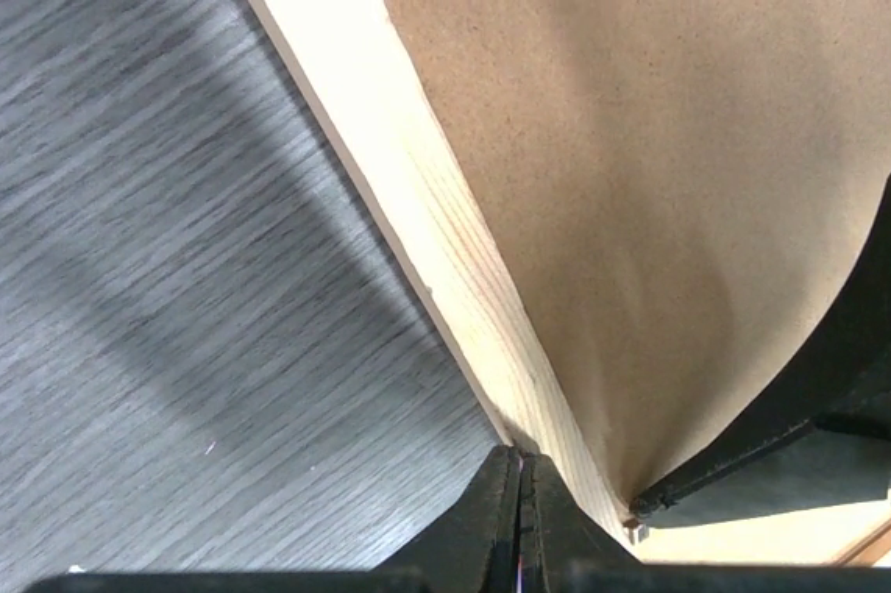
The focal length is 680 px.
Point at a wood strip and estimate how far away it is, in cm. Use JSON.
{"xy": [336, 39], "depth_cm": 10.5}
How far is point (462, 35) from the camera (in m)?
0.114
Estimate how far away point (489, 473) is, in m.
0.123
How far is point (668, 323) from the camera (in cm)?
16.5
